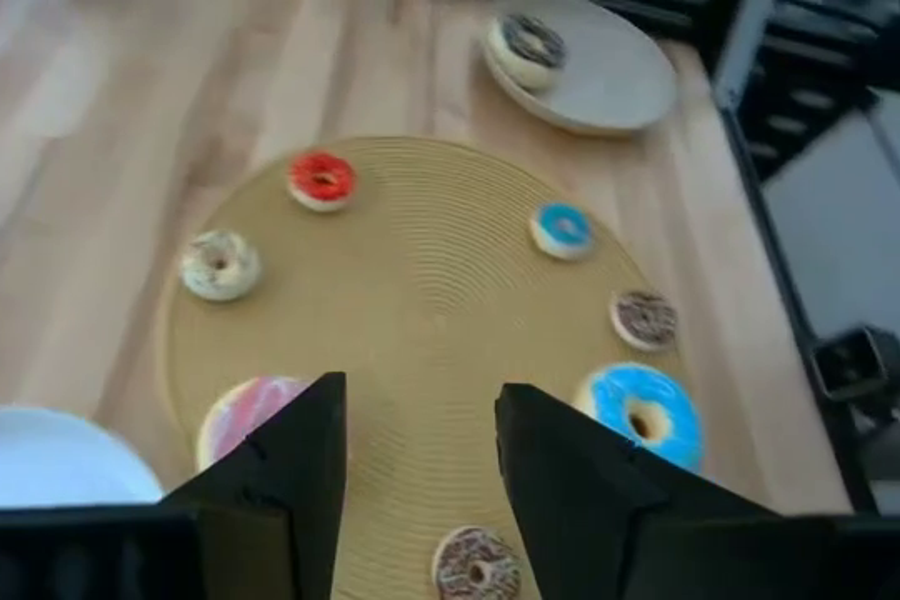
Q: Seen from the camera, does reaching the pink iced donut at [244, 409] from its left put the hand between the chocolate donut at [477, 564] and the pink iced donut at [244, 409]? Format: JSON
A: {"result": "no"}
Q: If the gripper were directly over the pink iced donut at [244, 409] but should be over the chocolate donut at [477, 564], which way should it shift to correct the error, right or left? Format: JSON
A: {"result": "right"}
